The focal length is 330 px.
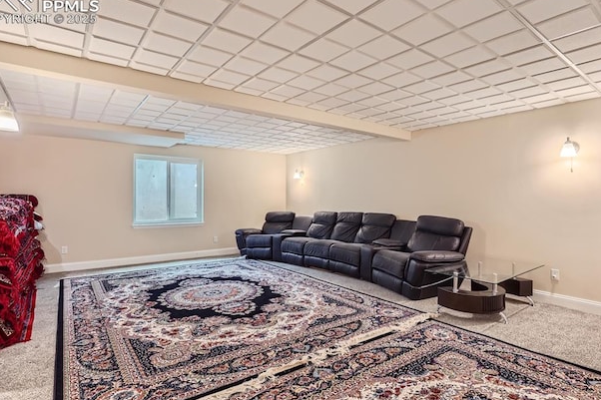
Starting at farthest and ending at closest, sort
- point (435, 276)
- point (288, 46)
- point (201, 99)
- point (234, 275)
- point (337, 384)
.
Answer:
point (234, 275), point (435, 276), point (201, 99), point (288, 46), point (337, 384)

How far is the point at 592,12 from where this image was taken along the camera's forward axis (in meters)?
2.01

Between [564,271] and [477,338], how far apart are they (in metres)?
1.87

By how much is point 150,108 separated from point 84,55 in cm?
146

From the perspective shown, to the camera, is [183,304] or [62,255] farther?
[62,255]

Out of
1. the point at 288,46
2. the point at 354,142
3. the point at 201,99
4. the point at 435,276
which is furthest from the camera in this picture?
the point at 354,142

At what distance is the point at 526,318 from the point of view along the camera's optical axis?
3.32 metres

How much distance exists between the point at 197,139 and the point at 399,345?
492cm

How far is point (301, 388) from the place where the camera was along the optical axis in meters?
2.01

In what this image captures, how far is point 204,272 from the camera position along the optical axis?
5.10 metres

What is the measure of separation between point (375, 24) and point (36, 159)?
17.9 ft

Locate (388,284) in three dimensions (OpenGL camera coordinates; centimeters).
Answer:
(112, -107, -423)

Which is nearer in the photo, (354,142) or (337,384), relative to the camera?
(337,384)

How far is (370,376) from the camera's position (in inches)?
84.6

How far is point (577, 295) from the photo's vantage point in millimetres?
3721

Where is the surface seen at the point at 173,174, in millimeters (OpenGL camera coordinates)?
(-2554, 520, -6605)

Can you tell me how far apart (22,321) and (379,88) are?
401cm

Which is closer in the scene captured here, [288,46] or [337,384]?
[337,384]

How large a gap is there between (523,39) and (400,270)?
2.61m

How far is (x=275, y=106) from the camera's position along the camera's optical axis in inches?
151

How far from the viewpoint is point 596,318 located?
3398 millimetres

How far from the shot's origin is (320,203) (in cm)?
712

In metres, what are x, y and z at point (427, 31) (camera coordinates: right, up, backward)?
(0.86, 1.14, -2.27)
